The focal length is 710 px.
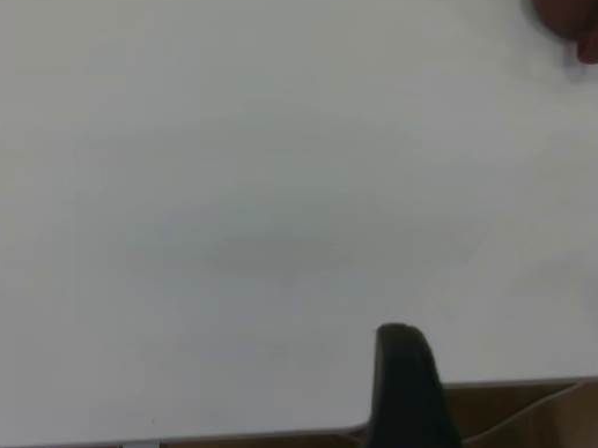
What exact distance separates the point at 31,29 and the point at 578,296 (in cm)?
46.9

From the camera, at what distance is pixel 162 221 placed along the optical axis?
0.51 metres

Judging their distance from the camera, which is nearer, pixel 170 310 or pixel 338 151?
pixel 170 310

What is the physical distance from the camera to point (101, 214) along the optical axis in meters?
0.51

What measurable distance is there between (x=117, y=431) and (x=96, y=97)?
0.843ft

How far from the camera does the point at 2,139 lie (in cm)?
53.6

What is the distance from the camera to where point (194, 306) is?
484 mm

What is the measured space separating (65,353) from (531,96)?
1.297ft

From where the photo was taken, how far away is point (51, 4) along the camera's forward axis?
0.59 meters

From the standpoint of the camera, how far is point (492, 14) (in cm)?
59.5

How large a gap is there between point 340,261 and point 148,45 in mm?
242

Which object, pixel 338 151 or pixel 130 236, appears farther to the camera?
pixel 338 151

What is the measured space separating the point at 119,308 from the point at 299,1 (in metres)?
0.30

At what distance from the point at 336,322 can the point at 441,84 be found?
0.705 feet

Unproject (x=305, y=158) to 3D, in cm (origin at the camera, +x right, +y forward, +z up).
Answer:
(0.5, 53.4, 5.0)

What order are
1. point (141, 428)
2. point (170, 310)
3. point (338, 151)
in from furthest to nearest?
point (338, 151), point (170, 310), point (141, 428)

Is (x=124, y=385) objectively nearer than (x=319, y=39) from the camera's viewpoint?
Yes

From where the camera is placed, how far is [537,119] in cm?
55.2

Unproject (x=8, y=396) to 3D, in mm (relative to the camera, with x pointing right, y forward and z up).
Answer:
(-187, 457, -111)

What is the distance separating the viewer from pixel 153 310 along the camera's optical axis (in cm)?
48.3

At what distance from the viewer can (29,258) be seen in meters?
0.50

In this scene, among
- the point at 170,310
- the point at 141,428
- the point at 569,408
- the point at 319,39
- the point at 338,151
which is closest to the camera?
the point at 141,428

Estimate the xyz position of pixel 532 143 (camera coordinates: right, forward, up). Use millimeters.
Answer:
(177, 543, 61)
